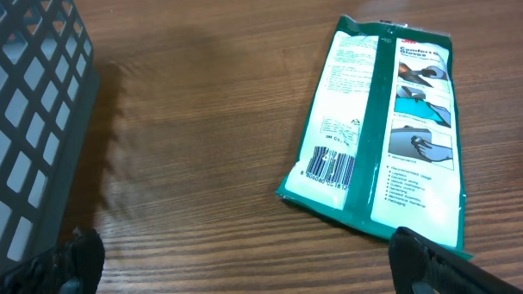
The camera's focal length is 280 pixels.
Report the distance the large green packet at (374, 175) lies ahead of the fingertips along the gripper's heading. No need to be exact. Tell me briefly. Approx. 0.12 m.
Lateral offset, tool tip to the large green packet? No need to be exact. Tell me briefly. Just about 0.10 m to the right.
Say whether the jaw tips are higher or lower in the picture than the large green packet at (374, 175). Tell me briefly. In the picture, the jaw tips appear lower than the large green packet at (374, 175).
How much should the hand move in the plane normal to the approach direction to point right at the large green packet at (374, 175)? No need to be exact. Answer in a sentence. The gripper should go 0.10 m to the right and 0.05 m down.
